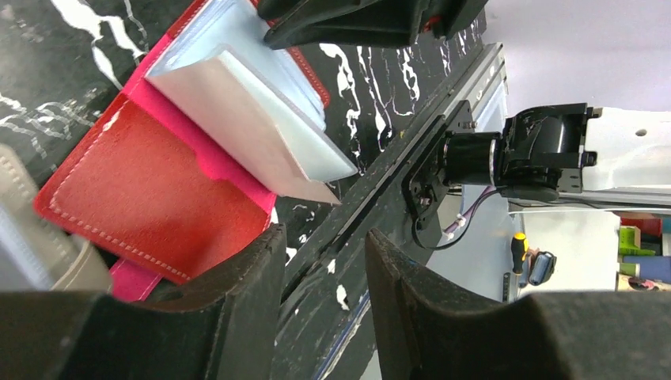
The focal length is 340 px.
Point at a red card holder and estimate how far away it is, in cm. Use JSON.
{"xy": [129, 194], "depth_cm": 14.8}
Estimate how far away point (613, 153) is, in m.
0.29
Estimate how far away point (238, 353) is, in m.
0.07
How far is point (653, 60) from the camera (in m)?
0.47
